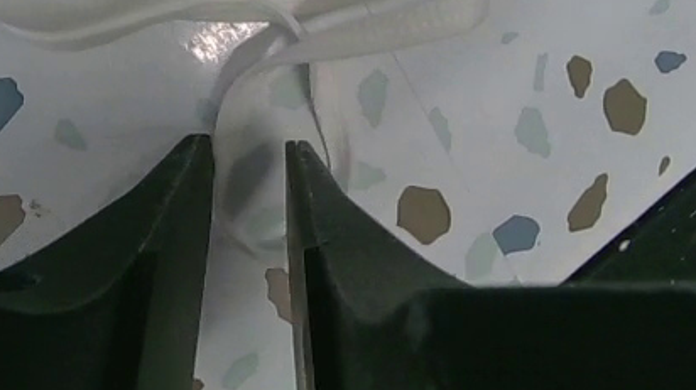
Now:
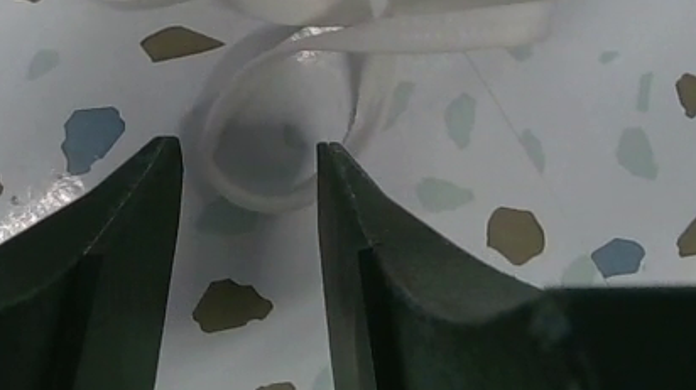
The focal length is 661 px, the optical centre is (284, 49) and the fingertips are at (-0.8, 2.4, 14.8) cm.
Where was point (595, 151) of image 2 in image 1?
[496, 129]
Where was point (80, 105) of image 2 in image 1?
out of view
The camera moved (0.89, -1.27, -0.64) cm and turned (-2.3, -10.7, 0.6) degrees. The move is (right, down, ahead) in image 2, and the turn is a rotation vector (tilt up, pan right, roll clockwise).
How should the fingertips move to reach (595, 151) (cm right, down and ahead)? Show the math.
In image 1: (496, 129)
Lens distortion: small
Without the rotation = (496, 129) rotated by (2.3, 10.7, -0.6) degrees = (642, 105)
Shift in x = 642 - 595 = 47 px
Pixels from centre = 642 - 284 = 358 px
Depth = (focal length * move right - pixels from centre * move ahead) / shift = (661 * 0.89 - 358 * (-0.64)) / 47 = (588.29 - (-229.12)) / 47 = 817.41 / 47 = 17.4 cm
Right of the camera = (x - centre x) * depth / focal length = (595 - 284) * 17.4 / 661 = 8.2 cm
Down from the camera = (y - centre y) * depth / focal length = (151 - 49) * 17.4 / 661 = 2.7 cm
From the fingertips = (right, down, depth) - fingertips = (8.2, 2.7, 17.4) - (-0.8, 2.4, 14.8) = (9.0, 0.3, 2.6) cm
Between the fingers? no
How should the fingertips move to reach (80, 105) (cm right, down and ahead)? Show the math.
In image 1: out of view, so can't triangulate
Depth ≈ 15.4 cm
Right of the camera = (x - centre x) * depth / focal length = (80 - 284) * 15.4 / 661 = -4.8 cm
Down from the camera = (y - centre y) * depth / focal length = (105 - 49) * 15.4 / 661 = 1.3 cm
From the fingertips = (right, down, depth) - fingertips = (-4.8, 1.3, 15.4) - (-0.8, 2.4, 14.8) = (-4.0, -1.1, 0.6) cm
Between the fingers? maybe
